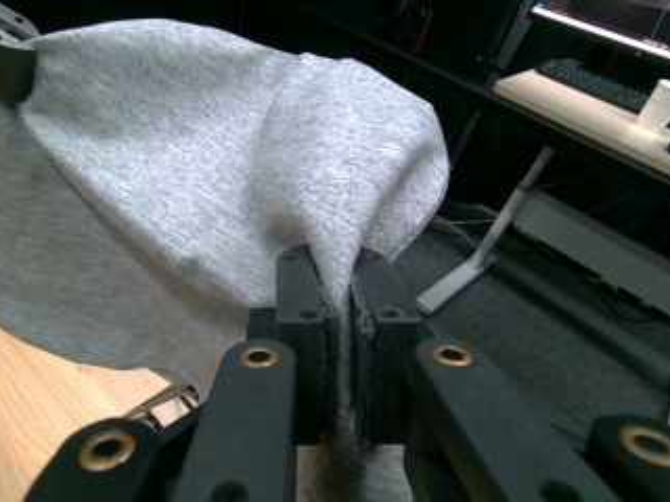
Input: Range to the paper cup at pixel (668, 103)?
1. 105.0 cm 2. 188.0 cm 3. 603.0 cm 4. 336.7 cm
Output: 1
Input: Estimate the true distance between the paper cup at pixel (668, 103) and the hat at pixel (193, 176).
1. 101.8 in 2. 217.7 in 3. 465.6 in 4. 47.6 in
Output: 4
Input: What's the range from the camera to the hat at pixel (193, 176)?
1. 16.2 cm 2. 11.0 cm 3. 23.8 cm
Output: 1
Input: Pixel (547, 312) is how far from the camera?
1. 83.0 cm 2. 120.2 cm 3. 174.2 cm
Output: 3
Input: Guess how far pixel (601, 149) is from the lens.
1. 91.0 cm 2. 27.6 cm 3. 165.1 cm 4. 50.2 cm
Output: 1
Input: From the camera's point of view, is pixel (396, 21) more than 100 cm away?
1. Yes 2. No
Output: 1
